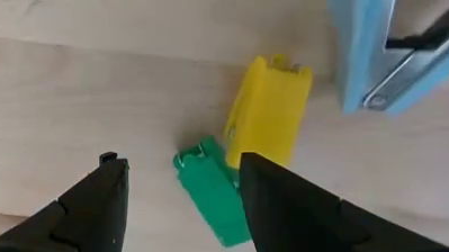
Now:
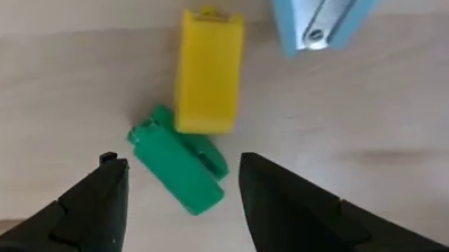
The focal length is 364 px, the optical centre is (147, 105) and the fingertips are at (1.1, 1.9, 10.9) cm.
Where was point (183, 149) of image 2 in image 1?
[228, 182]
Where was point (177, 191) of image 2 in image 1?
[213, 222]
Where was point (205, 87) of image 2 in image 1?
[265, 130]
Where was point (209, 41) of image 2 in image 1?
[278, 87]
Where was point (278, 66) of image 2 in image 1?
[333, 121]
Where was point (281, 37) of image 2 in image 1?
[346, 96]
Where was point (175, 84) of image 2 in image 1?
[230, 119]
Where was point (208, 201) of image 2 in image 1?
[241, 236]
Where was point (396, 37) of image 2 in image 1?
out of view
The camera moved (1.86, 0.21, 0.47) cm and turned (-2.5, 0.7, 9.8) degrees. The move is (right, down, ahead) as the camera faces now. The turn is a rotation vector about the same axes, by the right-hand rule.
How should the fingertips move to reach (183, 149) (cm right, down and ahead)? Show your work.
In image 1: (228, 182)
Lens distortion: small
Without the rotation = (228, 182) rotated by (2.5, -0.7, -9.8) degrees = (233, 151)
Shift in x = 233 − 183 = 50 px
Pixels from centre = 233 − 147 = 86 px
Depth = (focal length × move right − pixels from centre × move ahead) / shift = (364 × 1.86 − 86 × 0.47) / 50 = (677.04 − 40.42) / 50 = 636.62 / 50 = 12.7 cm
Right of the camera = (x − centre x) × depth / focal length = (183 − 147) × 12.7 / 364 = 1.3 cm
Down from the camera = (y − centre y) × depth / focal length = (149 − 105) × 12.7 / 364 = 1.5 cm
From the fingertips = (right, down, depth) − fingertips = (1.3, 1.5, 12.7) − (1.1, 1.9, 10.9) = (0.2, -0.4, 1.8) cm
Between the fingers? no
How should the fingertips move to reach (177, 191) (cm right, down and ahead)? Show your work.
In image 1: (213, 222)
Lens distortion: small
Without the rotation = (213, 222) rotated by (2.5, -0.7, -9.8) degrees = (225, 192)
Shift in x = 225 − 177 = 48 px
Pixels from centre = 225 − 147 = 78 px
Depth = (focal length × move right − pixels from centre × move ahead) / shift = (364 × 1.86 − 78 × 0.47) / 48 = (677.04 − 36.66) / 48 = 640.38 / 48 = 13.3 cm
Right of the camera = (x − centre x) × depth / focal length = (177 − 147) × 13.3 / 364 = 1.1 cm
Down from the camera = (y − centre y) × depth / focal length = (191 − 105) × 13.3 / 364 = 3.1 cm
From the fingertips = (right, down, depth) − fingertips = (1.1, 3.1, 13.3) − (1.1, 1.9, 10.9) = (0.0, 1.2, 2.4) cm
Between the fingers? no
